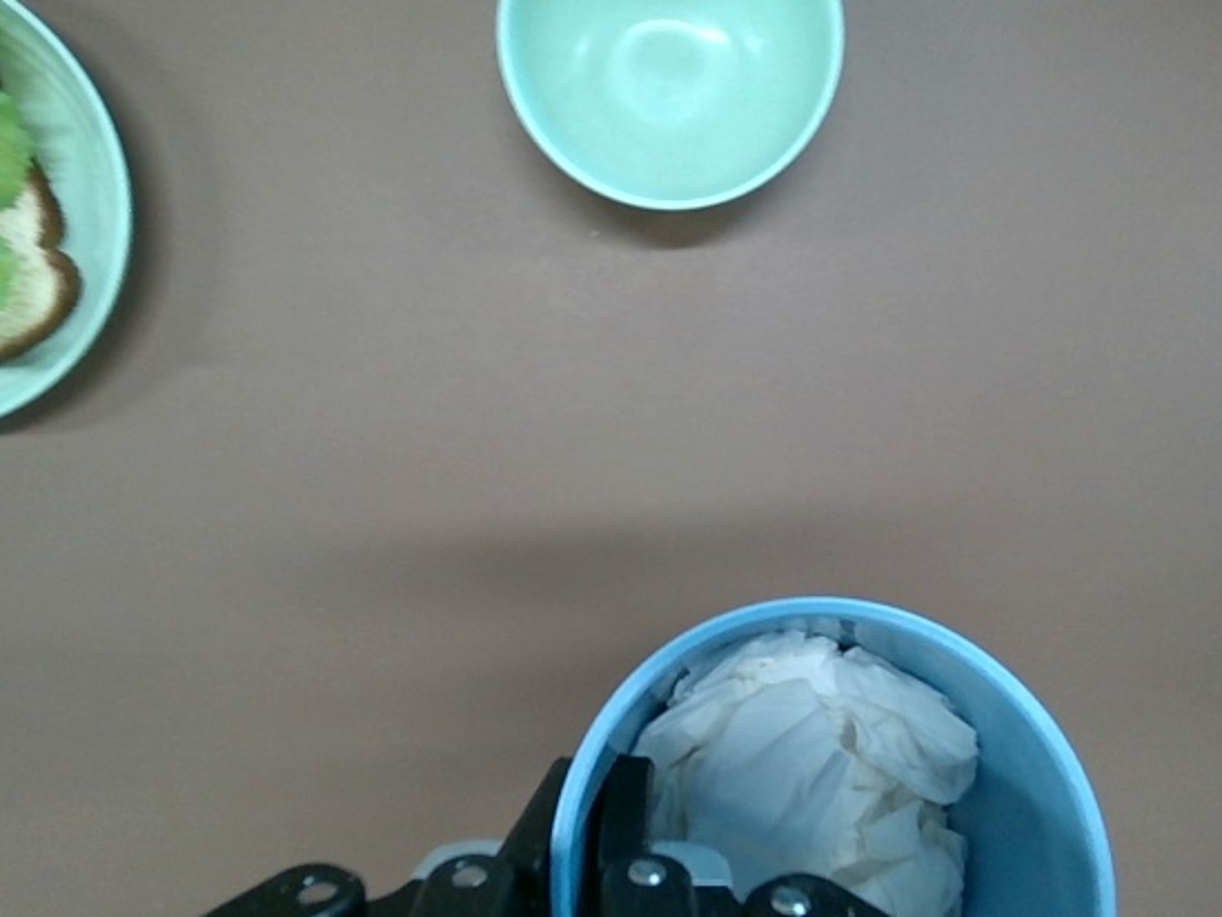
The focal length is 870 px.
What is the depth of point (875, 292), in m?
0.401
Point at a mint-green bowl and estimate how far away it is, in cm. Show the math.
Position in the image: (671, 65)
Edge pixels: (501, 73), (838, 73)
Apparent size = 838 - 501 = 337 px
Physical size ≈ 13.2 cm
Depth = focal length × physical size / apparent size = 870 × 13.2 / 337 = 34.1 cm
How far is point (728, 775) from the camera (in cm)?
15.7
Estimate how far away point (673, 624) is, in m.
0.414
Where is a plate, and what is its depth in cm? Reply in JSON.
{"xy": [63, 110], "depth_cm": 37.5}
